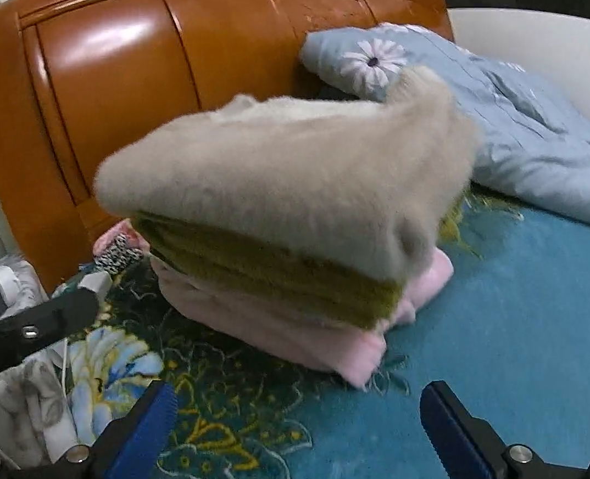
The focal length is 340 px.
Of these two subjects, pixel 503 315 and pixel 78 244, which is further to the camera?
pixel 78 244

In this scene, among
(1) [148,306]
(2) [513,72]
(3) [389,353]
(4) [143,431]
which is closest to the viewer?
(4) [143,431]

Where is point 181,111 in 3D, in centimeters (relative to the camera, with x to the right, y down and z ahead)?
(-21.4, -25.1, 59.1)

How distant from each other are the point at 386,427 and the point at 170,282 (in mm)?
290

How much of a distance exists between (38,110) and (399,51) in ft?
2.256

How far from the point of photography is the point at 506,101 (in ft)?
2.132

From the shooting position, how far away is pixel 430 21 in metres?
1.060

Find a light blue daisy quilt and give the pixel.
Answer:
(573, 135)

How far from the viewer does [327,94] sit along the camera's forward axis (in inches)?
29.92

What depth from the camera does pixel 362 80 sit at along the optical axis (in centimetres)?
60.0

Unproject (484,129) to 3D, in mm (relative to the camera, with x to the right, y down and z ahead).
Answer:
(339, -213, 525)

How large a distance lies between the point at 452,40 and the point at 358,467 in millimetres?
1587

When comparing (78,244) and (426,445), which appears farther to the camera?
(78,244)

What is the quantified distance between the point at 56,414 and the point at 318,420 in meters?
0.248

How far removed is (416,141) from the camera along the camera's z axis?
0.551 feet

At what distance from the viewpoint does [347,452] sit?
0.657 ft

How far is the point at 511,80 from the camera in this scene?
69.2cm

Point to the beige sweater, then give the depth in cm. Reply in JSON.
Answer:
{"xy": [298, 178], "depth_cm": 17.1}

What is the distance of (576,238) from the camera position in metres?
0.377
